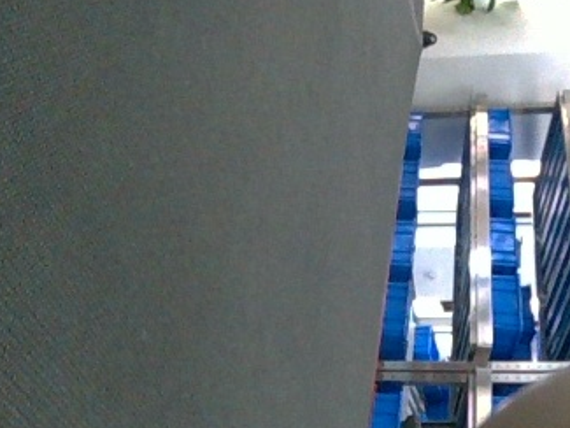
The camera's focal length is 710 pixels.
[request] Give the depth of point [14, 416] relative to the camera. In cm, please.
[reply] 21.8
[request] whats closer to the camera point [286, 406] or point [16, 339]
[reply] point [16, 339]
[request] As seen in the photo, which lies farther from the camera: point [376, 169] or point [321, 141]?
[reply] point [376, 169]
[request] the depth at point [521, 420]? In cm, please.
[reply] 7.9
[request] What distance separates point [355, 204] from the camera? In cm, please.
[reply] 73.0
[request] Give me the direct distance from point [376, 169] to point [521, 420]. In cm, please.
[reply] 78.6
